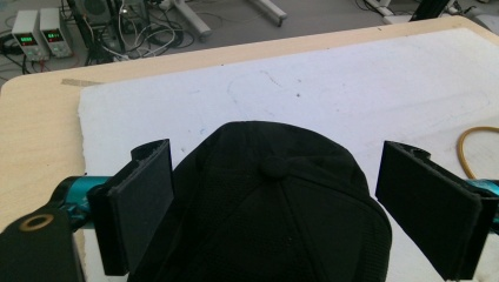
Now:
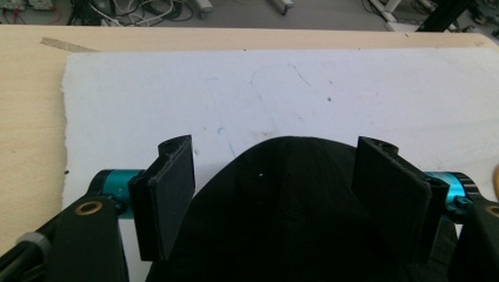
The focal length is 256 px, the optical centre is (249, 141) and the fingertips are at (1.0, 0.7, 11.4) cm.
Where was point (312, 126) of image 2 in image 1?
[281, 118]
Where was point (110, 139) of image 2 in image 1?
[116, 147]
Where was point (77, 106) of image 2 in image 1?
[90, 126]
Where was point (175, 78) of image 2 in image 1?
[165, 95]
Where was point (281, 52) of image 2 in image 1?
[254, 62]
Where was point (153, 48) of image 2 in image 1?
[148, 75]
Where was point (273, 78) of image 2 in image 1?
[247, 84]
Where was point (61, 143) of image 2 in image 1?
[81, 154]
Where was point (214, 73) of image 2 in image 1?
[197, 87]
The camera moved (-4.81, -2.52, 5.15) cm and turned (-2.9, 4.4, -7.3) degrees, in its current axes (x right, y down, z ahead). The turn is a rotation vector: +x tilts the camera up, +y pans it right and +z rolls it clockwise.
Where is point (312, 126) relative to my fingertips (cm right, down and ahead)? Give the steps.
Match in image 1: (281, 118)
Lens distortion: small
With the camera's turn undone = (281, 118) rotated by (2.9, -4.4, 7.3) degrees = (265, 108)
Parallax in x = 265 − 312 = -47 px
Pixels from centre = 265 − 249 = 16 px
Depth = (focal length × move right − pixels from centre × move ahead) / parallax = (256 × (-4.81) − 16 × 5.15) / (-47) = (-1231.36 − 82.4) / (-47) = -1313.76 / (-47) = 28.0 cm
Right of the camera = (x − centre x) × depth / focal length = (312 − 249) × 28.0 / 256 = 6.9 cm
Down from the camera = (y − centre y) × depth / focal length = (126 − 141) × 28.0 / 256 = -1.6 cm
Offset = (right, down, depth) − fingertips = (6.9, -1.6, 28.0) − (1.0, 0.7, 11.4) = (5.9, -2.3, 16.6) cm
Would the fingertips close on that exact spot? no
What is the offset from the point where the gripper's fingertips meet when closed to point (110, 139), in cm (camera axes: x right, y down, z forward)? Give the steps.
Match in image 1: (116, 147)
Lens distortion: small
With the camera's turn undone = (116, 147) rotated by (2.9, -4.4, 7.3) degrees = (91, 115)
Parallax in y = 115 − 139 = -24 px
Pixels from centre = 115 − 141 = -26 px
Depth = (focal length × move down − pixels from centre × move ahead) / parallax = (256 × (-2.52) − (-26) × 5.15) / (-24) = (-645.12 − (-133.9)) / (-24) = -511.22 / (-24) = 21.3 cm
Right of the camera ≈ -11.7 cm
Down from the camera ≈ -0.1 cm
Offset = (right, down, depth) − fingertips = (-11.7, -0.1, 21.3) − (1.0, 0.7, 11.4) = (-12.7, -0.8, 9.9) cm
Would the fingertips close on that exact spot? no
